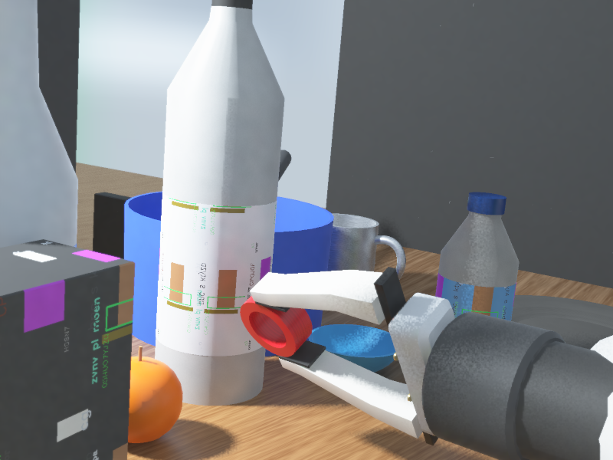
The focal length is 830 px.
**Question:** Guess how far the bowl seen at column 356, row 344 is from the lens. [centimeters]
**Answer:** 76.4

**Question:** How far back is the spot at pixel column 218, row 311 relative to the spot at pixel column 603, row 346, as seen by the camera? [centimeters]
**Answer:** 19.2

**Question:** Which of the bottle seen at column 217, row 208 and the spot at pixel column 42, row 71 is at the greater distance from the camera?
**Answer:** spot at pixel column 42, row 71

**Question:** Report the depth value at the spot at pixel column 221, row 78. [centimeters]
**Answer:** 58.7

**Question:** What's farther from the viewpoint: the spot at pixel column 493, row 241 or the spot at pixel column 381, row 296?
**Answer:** spot at pixel column 493, row 241

